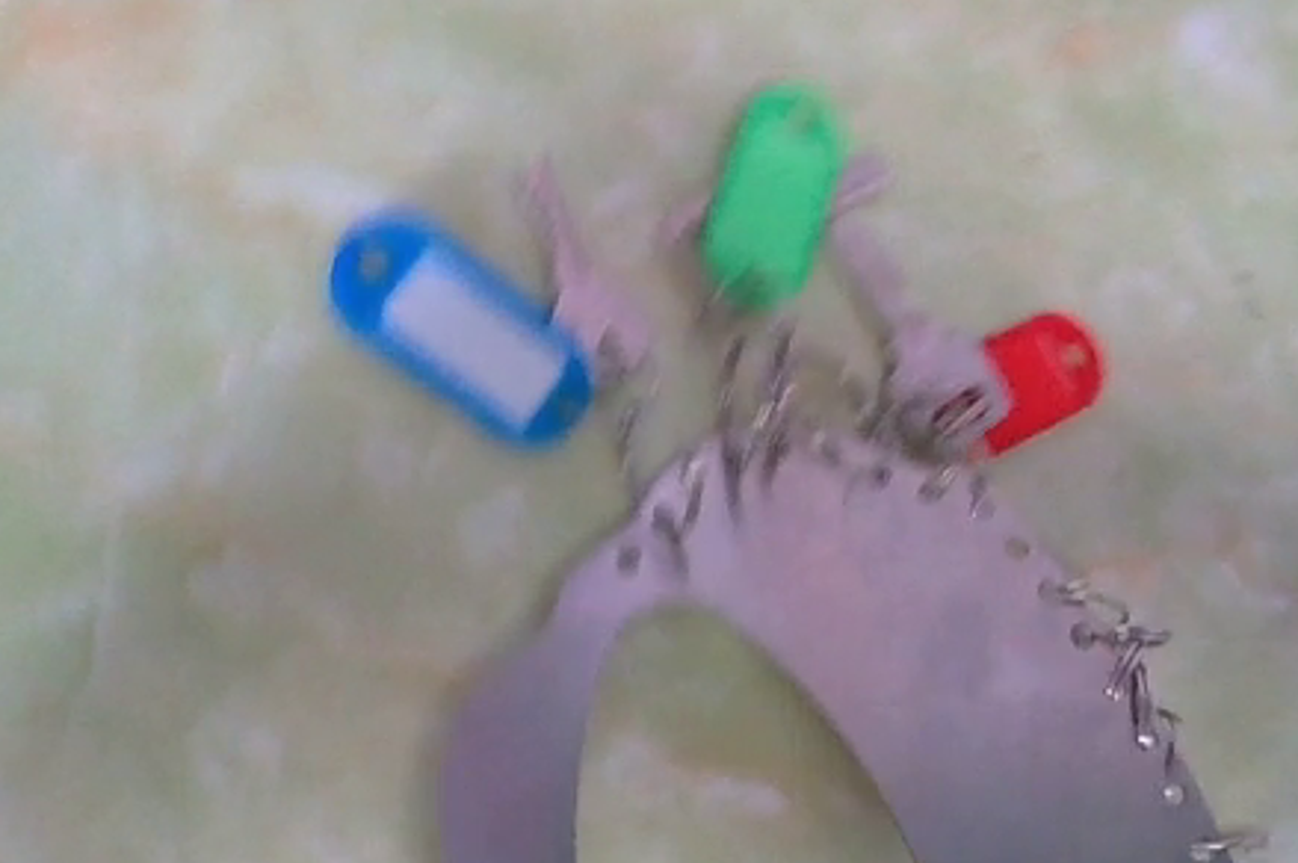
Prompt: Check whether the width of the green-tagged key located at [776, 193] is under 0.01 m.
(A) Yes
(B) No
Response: (B)

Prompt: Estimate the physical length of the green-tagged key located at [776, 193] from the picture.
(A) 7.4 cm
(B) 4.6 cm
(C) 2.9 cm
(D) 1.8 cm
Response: (B)

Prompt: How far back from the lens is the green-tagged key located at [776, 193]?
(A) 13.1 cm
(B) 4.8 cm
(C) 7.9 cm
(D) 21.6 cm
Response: (D)

